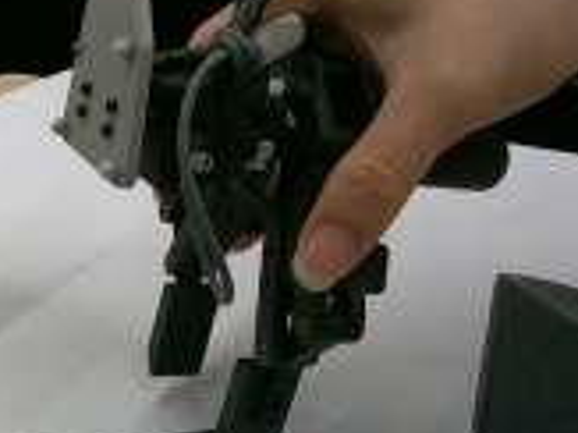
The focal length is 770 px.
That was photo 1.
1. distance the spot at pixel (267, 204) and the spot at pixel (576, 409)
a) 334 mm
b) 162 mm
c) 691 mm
b
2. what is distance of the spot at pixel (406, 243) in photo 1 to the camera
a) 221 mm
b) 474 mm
b
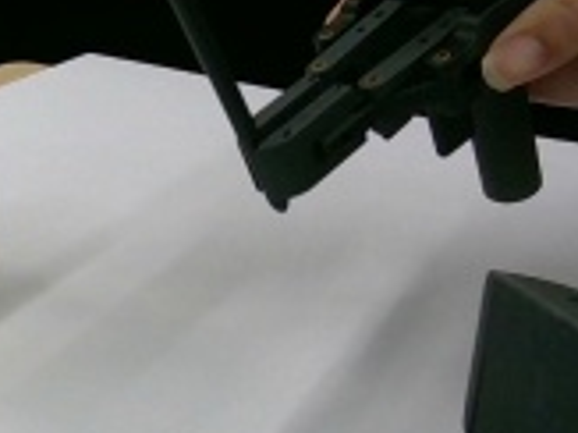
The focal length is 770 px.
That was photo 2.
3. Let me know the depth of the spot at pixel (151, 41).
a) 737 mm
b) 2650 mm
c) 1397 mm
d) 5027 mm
c
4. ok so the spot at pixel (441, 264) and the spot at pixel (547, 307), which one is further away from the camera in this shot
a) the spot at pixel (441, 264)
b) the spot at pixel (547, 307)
a
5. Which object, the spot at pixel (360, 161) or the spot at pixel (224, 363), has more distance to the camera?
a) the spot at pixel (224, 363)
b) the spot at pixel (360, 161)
b
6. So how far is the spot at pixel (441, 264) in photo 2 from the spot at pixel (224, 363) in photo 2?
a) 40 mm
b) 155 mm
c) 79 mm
b
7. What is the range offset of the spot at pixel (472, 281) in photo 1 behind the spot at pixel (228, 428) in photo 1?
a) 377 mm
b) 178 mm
b
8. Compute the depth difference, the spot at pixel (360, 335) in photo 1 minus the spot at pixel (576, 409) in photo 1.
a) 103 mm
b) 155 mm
b
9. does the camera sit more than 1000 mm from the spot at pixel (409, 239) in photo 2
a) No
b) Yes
a
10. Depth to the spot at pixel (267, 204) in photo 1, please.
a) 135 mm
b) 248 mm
b
